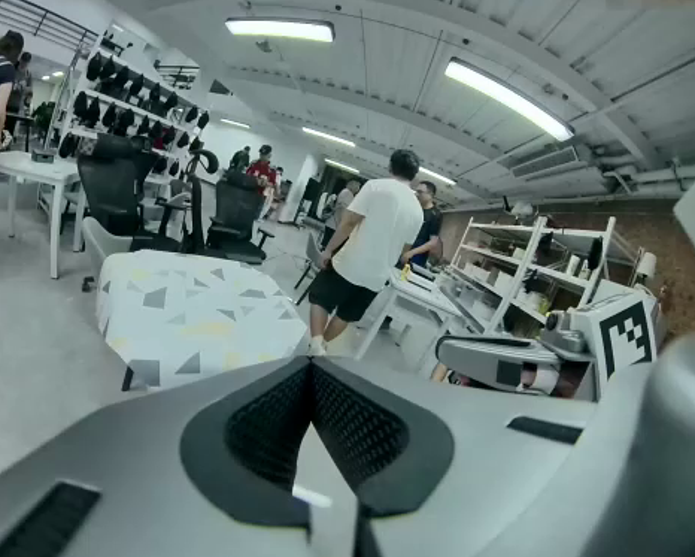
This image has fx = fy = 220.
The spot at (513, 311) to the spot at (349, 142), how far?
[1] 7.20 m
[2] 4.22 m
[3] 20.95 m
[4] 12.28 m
2
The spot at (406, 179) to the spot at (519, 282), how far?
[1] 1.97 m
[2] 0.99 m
1
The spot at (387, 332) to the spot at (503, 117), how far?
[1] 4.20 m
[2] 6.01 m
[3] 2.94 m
3
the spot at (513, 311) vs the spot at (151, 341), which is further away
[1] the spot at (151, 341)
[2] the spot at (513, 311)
2
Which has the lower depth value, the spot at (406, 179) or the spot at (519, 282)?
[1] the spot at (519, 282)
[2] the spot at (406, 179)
2
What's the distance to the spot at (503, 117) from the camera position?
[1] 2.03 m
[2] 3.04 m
1
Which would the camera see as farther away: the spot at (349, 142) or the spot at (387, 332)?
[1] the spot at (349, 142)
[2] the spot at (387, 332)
1
